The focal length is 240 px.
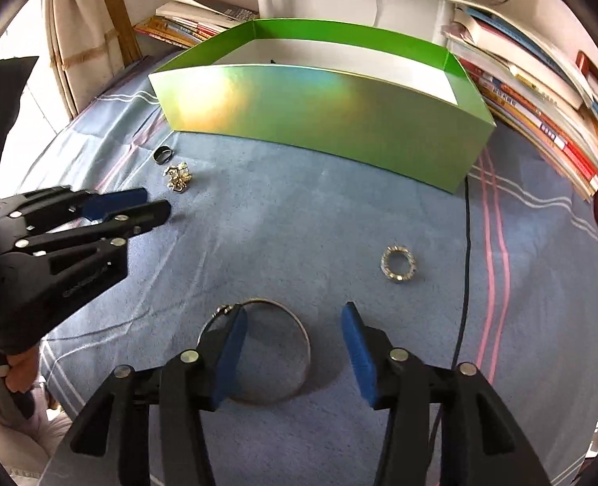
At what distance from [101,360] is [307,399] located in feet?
0.457

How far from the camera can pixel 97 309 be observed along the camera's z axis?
0.127 m

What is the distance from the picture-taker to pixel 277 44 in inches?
10.22

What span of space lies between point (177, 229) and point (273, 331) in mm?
96

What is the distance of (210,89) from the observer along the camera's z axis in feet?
0.501

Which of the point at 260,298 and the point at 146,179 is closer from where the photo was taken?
the point at 260,298

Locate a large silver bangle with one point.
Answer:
(291, 319)

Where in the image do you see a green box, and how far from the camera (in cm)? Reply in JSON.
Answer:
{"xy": [322, 109], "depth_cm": 14.5}

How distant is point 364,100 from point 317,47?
0.216 m

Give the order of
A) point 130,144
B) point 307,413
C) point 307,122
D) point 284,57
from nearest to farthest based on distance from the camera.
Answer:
point 307,413 < point 307,122 < point 130,144 < point 284,57

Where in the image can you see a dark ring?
[163, 155]

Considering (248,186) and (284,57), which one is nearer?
(248,186)

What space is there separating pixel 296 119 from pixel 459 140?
0.114m

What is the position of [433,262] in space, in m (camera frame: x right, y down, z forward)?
(0.086, 0.012, 0.138)

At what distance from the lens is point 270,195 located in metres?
0.165

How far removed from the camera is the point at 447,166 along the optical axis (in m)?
0.143

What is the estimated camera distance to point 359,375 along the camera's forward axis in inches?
3.20

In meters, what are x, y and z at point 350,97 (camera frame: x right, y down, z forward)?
(0.032, -0.091, 0.130)

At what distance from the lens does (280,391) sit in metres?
0.108

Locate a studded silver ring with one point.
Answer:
(398, 263)

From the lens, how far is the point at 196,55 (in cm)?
18.5
